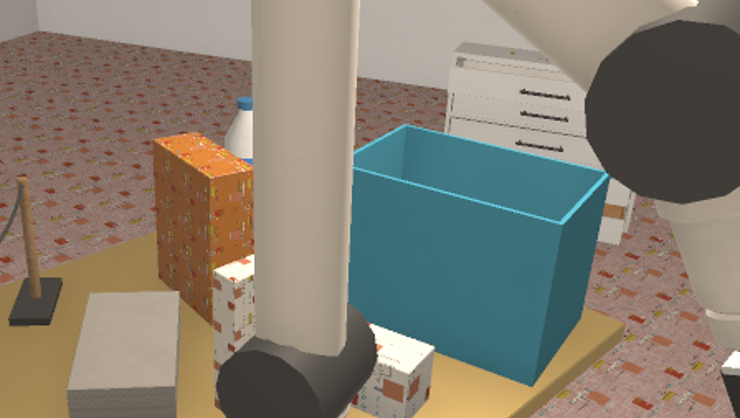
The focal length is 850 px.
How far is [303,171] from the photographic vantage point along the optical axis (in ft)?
2.11

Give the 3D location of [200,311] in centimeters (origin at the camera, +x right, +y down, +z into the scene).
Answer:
(-22.9, 13.8, 113.3)

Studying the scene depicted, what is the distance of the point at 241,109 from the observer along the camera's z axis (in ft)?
4.35

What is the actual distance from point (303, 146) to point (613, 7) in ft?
0.79

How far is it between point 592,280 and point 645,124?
2.21m

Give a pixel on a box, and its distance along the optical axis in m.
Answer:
(200, 215), 1.071 m

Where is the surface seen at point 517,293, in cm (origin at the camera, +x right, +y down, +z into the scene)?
(17.4, 10.0, 101.4)

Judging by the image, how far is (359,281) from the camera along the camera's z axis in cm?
112.6

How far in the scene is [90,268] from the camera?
1.24 m

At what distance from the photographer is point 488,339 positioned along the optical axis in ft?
3.46

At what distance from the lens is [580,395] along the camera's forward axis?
6.813ft

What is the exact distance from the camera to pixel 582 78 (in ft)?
1.75

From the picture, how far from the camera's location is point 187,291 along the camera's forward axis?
1154 mm
